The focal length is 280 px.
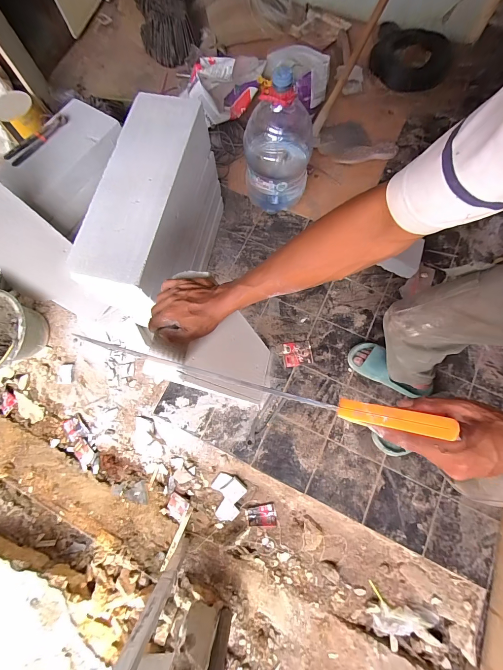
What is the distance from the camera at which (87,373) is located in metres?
1.128

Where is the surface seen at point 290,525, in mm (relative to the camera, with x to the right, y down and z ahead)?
(141, 687, 1022)

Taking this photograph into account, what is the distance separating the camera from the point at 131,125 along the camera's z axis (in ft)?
2.580

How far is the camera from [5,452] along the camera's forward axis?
3.698 feet

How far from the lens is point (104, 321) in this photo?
3.634ft

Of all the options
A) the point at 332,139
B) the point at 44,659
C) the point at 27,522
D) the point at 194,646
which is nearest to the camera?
the point at 194,646

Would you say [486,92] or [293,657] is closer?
[293,657]

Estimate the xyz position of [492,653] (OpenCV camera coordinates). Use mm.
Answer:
(670, 886, 787)

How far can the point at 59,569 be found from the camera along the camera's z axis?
945mm

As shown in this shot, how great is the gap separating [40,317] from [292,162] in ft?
3.855

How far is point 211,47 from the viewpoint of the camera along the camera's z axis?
1.458 metres

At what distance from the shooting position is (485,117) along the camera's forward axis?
21.0 cm

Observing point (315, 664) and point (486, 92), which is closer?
point (315, 664)

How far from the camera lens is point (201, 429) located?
3.307ft

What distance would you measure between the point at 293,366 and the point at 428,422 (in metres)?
0.766

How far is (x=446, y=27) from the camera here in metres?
1.476

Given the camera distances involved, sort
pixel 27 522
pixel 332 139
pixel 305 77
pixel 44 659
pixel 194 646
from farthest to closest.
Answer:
pixel 332 139 > pixel 305 77 > pixel 27 522 > pixel 44 659 > pixel 194 646

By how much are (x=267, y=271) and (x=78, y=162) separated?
89.0cm

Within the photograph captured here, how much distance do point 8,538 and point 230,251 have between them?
133.4 centimetres

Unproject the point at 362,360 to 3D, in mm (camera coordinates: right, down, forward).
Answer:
(396, 90, 1010)

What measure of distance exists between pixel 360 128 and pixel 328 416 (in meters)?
1.358

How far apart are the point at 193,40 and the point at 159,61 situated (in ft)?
0.664
